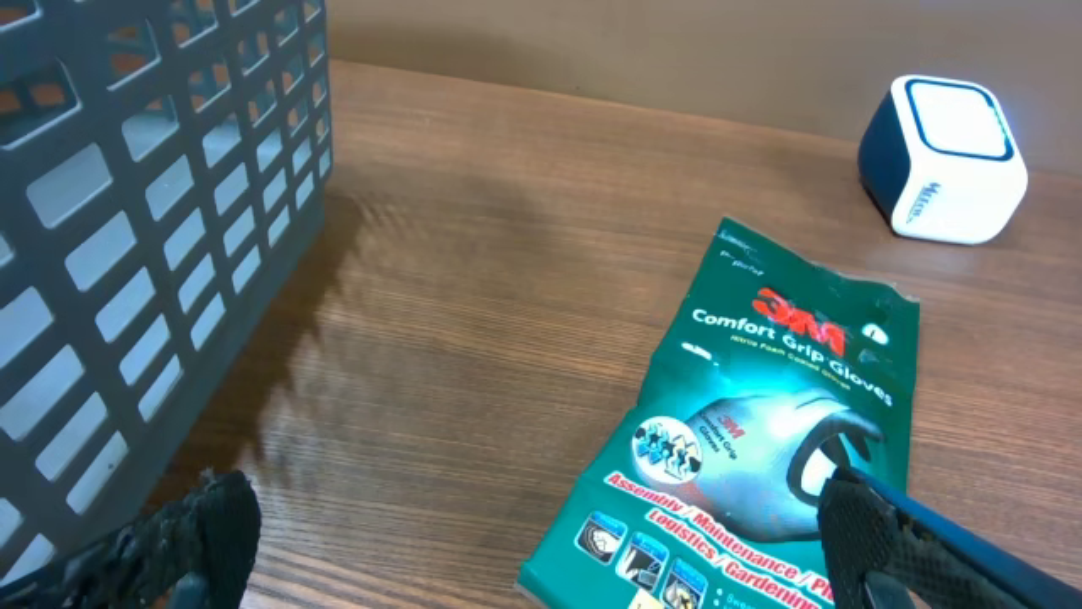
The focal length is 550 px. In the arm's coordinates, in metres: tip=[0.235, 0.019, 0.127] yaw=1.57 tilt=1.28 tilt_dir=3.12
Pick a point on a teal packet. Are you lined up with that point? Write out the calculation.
Teal packet: pixel (775, 396)
Where the gripper would land if lowered vertically: below the image
Offset right in the image ≈ 0.129 m
Offset up in the image ≈ 0.124 m
Image right, in the arm's axes = (cos(yaw), sin(yaw)) = (cos(1.57), sin(1.57)) = (0.001, 1.000)
Image up, in the arm's axes = (-sin(yaw), cos(yaw)) = (-1.000, 0.001)
Move = offset right · image right + offset up · image up = 0.129 · (0.001, 1.000) + 0.124 · (-1.000, 0.001) = (-0.124, 0.129) m
New position = tip + move = (0.235, 0.019) + (-0.124, 0.129) = (0.111, 0.148) m
Distance to move = √((-0.124)² + 0.129²) = 0.179 m
Lined up (within 0.02 m)? 0.179 ≥ 0.02, so no
